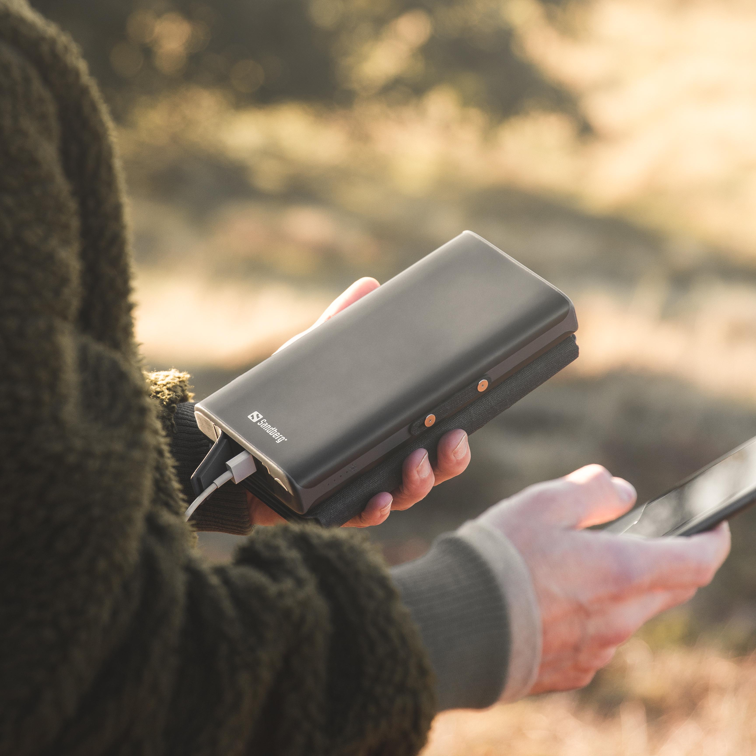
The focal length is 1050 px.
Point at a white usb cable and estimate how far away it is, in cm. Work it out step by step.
Position in the image: (231, 473)
Endpoints: (184, 515), (252, 456)
Span in pixels = √((252 − 184)² + (515 − 456)²) = 90 px
True span ≈ 4.5 cm
Depth = focal length × true span / span in pixels = 1050 × 4.5 / 90 = 52.5 cm
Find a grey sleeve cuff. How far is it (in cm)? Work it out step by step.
Position in the image: (475, 617)
Endpoints: (455, 532), (494, 701)
Span in pixels = √((494 − 455)² + (701 − 532)²) = 173 px
True span ≈ 7.0 cm
Depth = focal length × true span / span in pixels = 1050 × 7.0 / 173 = 42.5 cm
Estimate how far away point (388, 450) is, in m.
0.536
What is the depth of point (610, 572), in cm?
44.2
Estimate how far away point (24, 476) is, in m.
0.359
